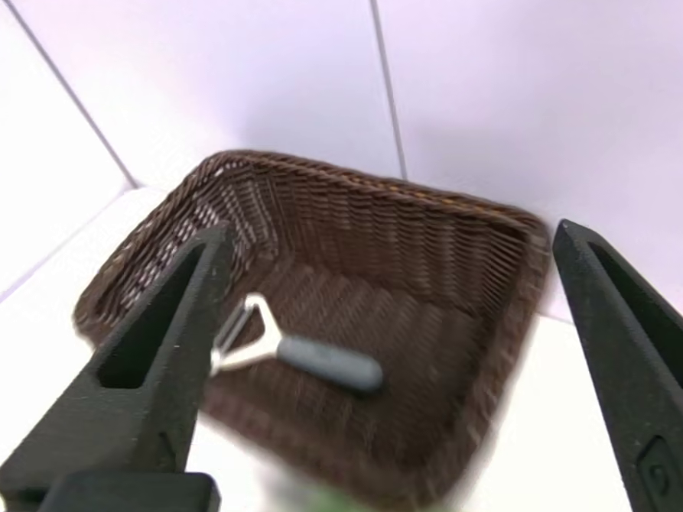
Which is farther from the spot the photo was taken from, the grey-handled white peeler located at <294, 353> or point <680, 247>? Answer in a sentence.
Checking the grey-handled white peeler located at <294, 353> against point <680, 247>, the farther from the camera turns out to be the grey-handled white peeler located at <294, 353>.
